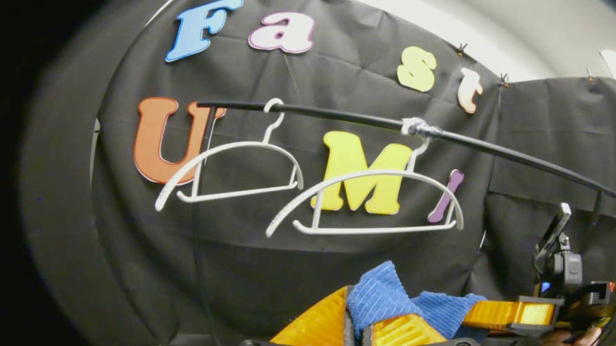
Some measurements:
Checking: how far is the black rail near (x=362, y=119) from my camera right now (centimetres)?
~31.2 cm
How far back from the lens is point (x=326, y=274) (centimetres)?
~75.8 cm
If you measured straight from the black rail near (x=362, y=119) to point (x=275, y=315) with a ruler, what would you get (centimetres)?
~88.8 cm
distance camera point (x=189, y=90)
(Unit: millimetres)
~585 mm
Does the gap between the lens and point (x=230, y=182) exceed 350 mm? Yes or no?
Yes
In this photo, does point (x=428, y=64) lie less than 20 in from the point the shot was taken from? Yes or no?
No
